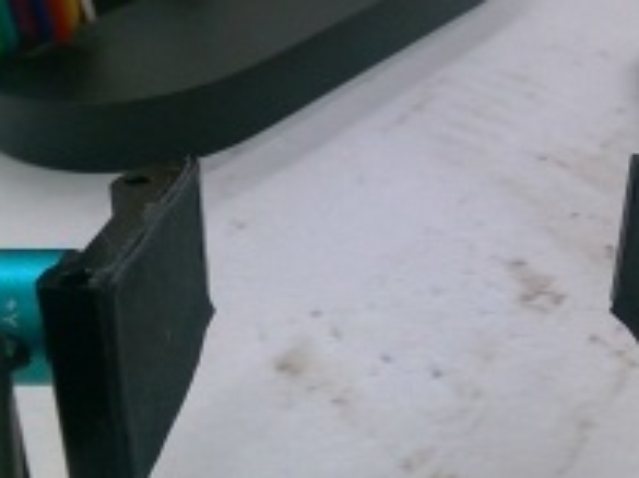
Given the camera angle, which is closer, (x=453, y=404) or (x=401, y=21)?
(x=453, y=404)

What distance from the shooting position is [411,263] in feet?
0.726

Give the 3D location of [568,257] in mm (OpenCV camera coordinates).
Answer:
(78, 6, 219)

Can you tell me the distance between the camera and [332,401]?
188mm

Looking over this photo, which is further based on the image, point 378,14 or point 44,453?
point 378,14

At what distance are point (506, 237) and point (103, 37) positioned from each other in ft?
0.704

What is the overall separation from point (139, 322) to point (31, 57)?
0.274 metres

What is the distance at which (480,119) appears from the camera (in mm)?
275

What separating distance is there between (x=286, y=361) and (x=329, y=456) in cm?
3.1

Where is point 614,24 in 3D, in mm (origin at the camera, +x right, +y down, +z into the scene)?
(140, -102, 326)

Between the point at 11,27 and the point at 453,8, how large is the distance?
0.197m

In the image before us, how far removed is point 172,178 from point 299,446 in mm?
100

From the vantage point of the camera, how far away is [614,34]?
12.58 inches

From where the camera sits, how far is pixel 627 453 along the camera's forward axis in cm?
17.2

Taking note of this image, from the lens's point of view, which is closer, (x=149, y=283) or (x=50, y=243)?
(x=149, y=283)

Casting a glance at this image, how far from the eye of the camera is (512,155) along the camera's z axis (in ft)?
0.845

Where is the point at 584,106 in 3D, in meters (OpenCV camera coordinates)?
(0.107, -0.053, 0.278)

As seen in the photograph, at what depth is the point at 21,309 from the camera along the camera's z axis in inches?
3.22

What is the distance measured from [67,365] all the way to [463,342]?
13.9cm

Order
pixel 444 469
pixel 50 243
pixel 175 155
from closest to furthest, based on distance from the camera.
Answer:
pixel 444 469 < pixel 50 243 < pixel 175 155

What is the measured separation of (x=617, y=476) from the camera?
16.8 cm

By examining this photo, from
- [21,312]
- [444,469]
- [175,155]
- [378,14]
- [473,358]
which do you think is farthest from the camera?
[378,14]

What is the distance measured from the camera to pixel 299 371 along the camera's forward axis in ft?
0.639
